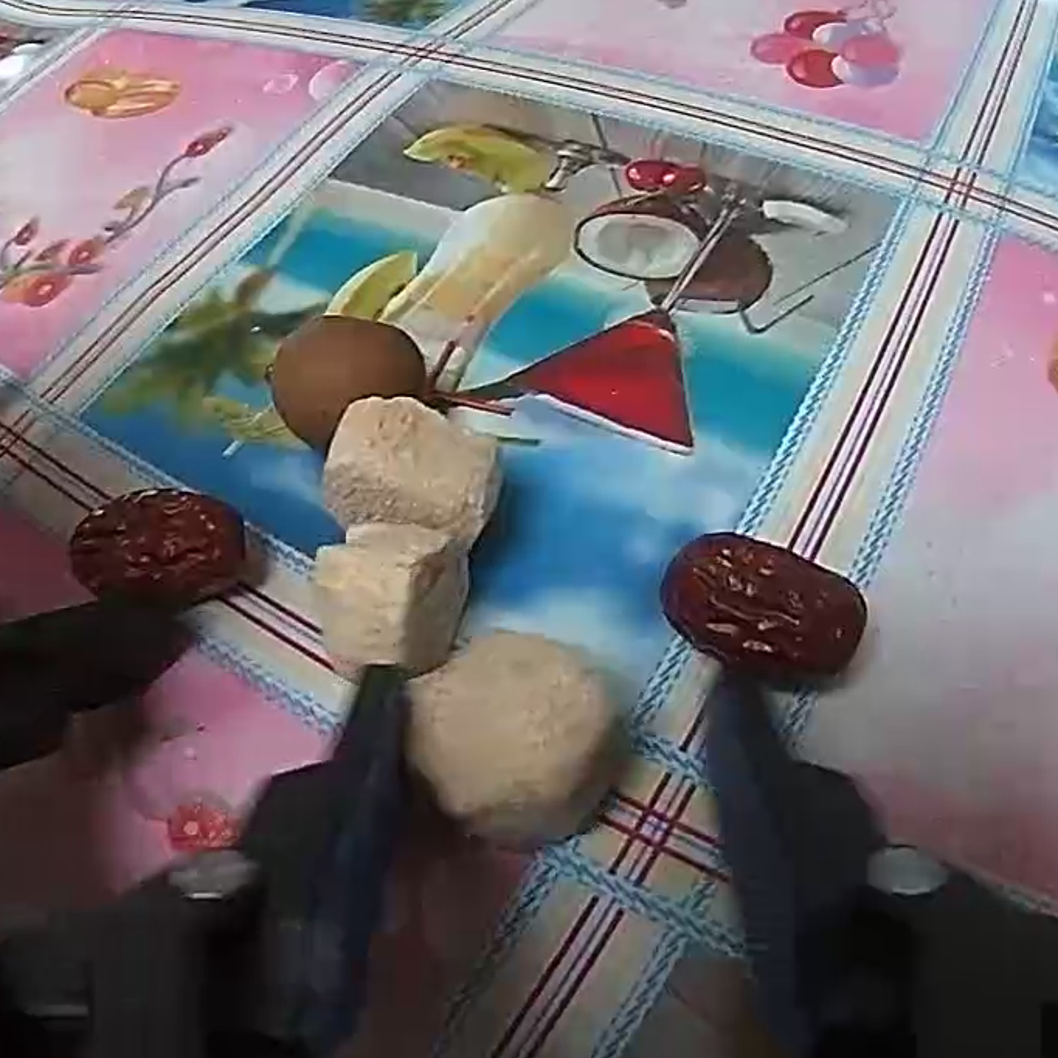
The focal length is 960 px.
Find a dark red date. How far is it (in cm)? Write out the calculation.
Pixel: (764, 610)
Edges: (669, 567), (855, 650)
Size in pixels = √((855 − 669)² + (650 − 567)²) = 204 px
Actual size ≈ 2.8 cm
Distance from the camera = focal length × actual size / size in pixels = 960 × 2.8 / 204 = 13.2 cm
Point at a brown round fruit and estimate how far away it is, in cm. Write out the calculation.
Pixel: (332, 357)
Edges: (276, 406), (408, 335)
Size in pixels = √((408 − 276)² + (406 − 335)²) = 150 px
Actual size ≈ 2.5 cm
Distance from the camera = focal length × actual size / size in pixels = 960 × 2.5 / 150 = 16.0 cm
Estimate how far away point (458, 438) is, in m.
0.14
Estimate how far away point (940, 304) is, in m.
0.17
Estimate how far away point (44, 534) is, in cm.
15.6
